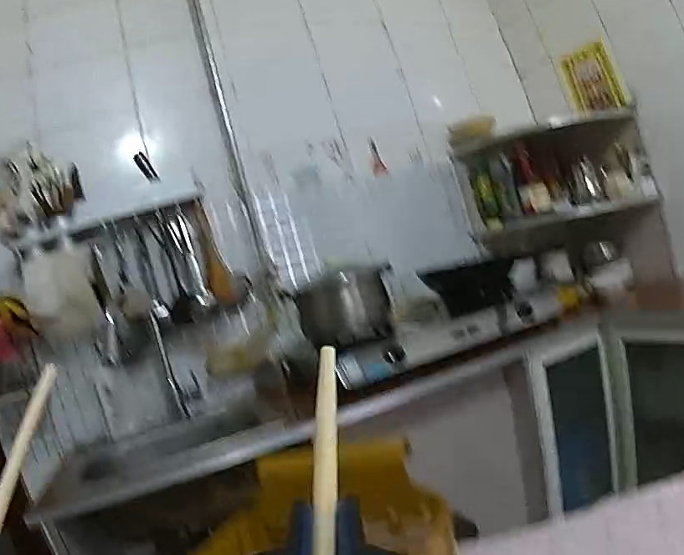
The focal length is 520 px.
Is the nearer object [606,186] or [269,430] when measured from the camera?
[269,430]

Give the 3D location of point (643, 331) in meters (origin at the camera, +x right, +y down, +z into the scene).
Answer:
(0.813, 0.109, 1.219)

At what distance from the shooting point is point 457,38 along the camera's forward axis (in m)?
2.041

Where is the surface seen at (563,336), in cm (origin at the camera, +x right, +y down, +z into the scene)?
(59.7, 14.0, 129.3)

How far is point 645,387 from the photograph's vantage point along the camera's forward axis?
1.260 meters

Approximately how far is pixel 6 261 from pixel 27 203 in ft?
0.634

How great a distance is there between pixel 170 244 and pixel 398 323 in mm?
698

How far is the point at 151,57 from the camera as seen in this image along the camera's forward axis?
5.132 ft

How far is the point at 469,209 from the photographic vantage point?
6.388ft

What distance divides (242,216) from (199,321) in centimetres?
38.8

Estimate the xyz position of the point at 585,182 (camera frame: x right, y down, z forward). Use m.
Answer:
(0.848, -0.363, 1.659)

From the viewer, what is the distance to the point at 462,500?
1.200 metres

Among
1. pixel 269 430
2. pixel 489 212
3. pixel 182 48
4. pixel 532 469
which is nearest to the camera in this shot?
pixel 269 430

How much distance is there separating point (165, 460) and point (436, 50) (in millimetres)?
1841

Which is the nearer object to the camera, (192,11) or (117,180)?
(117,180)

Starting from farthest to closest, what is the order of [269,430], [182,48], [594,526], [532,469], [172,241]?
1. [182,48]
2. [172,241]
3. [532,469]
4. [269,430]
5. [594,526]

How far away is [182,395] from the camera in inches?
52.58

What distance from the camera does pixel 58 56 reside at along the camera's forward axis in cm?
144.3

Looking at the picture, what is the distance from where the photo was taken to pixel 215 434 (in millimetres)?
1115

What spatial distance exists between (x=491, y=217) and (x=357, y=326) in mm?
891

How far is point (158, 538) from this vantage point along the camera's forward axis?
939mm

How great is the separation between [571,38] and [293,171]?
50.05 inches

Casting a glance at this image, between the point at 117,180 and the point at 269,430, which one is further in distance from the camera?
the point at 117,180
